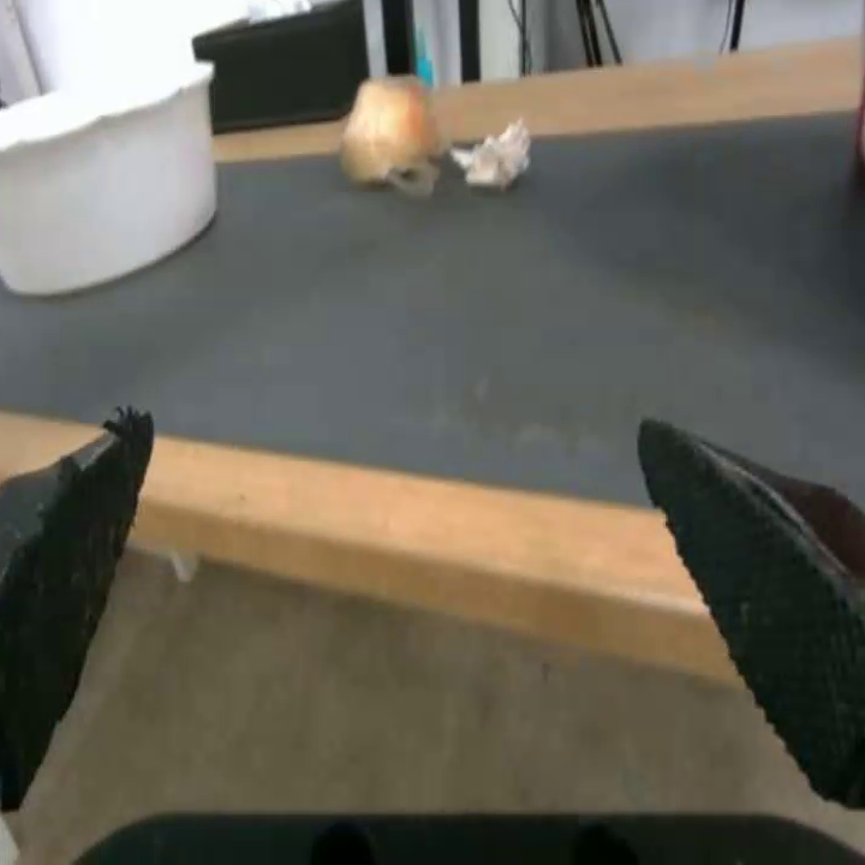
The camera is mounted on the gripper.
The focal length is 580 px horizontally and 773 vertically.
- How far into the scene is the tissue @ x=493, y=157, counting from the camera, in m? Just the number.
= 0.443
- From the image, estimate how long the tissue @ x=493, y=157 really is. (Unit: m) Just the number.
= 0.052
